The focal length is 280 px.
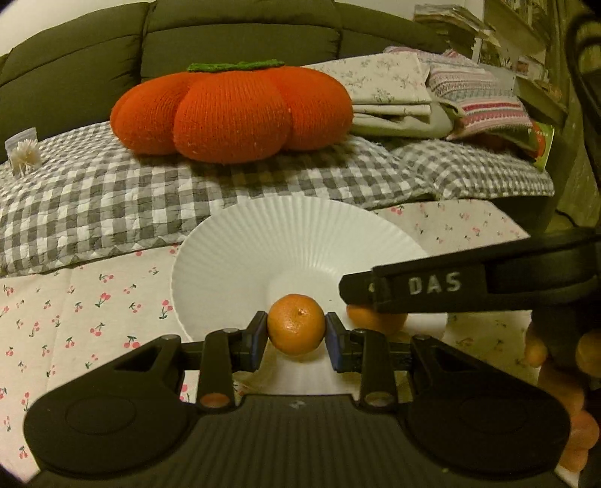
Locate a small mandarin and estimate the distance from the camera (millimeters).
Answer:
(296,324), 137 millimeters

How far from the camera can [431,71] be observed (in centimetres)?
50.2

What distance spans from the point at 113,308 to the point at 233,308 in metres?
0.118

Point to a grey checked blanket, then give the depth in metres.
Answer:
(132, 195), 0.260 metres

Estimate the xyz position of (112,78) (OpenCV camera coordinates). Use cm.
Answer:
(-49.5, -46.7, 52.0)

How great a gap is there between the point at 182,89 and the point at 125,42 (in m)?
0.579

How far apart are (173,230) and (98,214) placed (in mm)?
92

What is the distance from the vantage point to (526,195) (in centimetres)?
48.4

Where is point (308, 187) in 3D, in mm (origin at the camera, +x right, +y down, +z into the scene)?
(13, -76, 321)

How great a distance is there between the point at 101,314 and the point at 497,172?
681mm

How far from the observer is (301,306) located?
143 millimetres

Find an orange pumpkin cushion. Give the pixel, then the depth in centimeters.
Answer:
(233, 113), 25.1 centimeters

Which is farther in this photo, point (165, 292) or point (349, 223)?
point (349, 223)

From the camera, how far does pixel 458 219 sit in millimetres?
342

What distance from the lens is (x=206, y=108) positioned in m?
0.244

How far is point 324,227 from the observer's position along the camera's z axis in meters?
0.273

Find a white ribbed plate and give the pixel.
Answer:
(263, 244)

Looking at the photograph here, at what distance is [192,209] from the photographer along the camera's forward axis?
0.900 ft

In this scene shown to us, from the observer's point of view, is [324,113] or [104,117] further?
[104,117]

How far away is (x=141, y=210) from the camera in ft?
0.847
